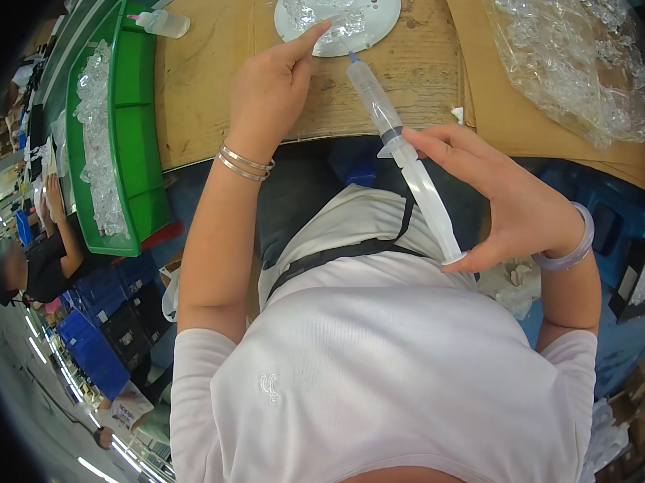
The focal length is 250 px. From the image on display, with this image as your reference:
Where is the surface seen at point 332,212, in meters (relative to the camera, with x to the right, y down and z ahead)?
(0.014, -0.038, 0.333)

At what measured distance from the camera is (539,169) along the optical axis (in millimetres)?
648

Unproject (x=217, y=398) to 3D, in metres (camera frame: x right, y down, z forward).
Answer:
(-0.078, 0.110, 0.139)

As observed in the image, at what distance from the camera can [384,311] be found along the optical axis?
6.56 inches

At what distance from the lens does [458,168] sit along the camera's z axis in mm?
138

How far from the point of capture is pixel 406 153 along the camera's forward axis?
0.556 ft

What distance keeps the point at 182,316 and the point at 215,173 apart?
0.516 ft

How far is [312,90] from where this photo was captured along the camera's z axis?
0.724 ft

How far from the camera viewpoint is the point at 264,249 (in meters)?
0.492

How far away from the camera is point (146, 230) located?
28.6 centimetres

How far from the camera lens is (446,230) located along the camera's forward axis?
0.535 ft

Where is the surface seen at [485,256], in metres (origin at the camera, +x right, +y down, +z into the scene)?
(0.113, 0.010, 0.146)

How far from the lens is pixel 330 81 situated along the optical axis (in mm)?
212
